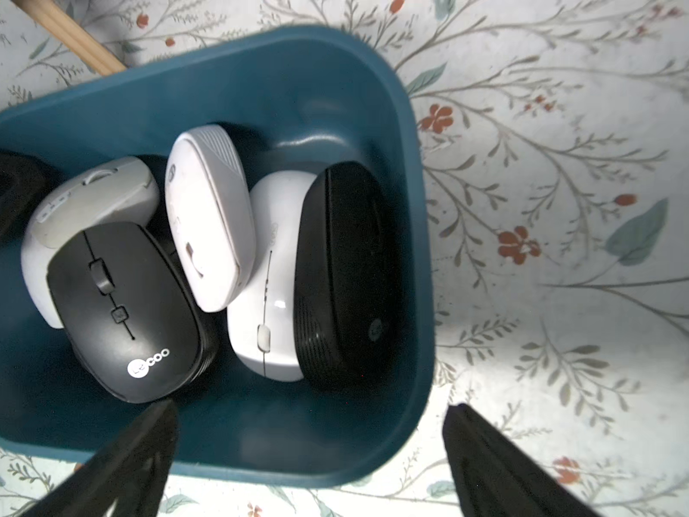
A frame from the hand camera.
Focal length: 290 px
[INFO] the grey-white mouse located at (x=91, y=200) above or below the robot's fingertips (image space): above
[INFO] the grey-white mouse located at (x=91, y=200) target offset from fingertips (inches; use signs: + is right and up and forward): (-4.9, +1.6, +3.6)
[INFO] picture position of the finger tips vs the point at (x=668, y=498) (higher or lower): higher
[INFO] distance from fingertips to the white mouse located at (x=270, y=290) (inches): 2.6
